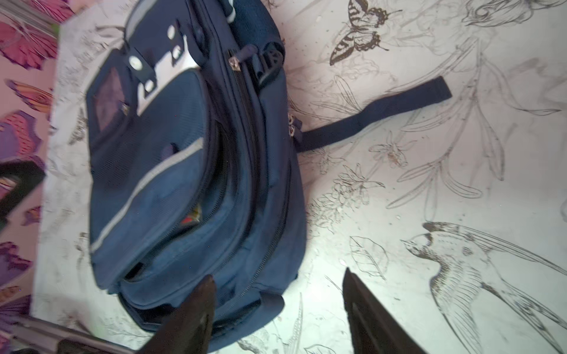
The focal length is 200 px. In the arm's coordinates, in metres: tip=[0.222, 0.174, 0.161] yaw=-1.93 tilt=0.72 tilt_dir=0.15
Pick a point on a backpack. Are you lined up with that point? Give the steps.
Backpack: pixel (198, 139)
Going straight down, the gripper lands at: (330, 239)
Offset right in the image ≈ -0.090 m
Offset up in the image ≈ 0.089 m
Image right, in the arm's axes = (cos(yaw), sin(yaw)) = (cos(-1.93), sin(-1.93)) = (-0.352, -0.936)
Image up, in the arm's axes = (-sin(yaw), cos(yaw)) = (0.936, -0.352)
Move = offset right × image right + offset up × image up = -0.090 × (-0.352, -0.936) + 0.089 × (0.936, -0.352) = (0.115, 0.053) m
Goal = tip + move = (0.222, 0.174) + (0.115, 0.053) = (0.337, 0.227) m
Distance to move = √(0.115² + 0.053²) = 0.127 m
Lined up (within 0.02 m)? 0.127 ≥ 0.02, so no
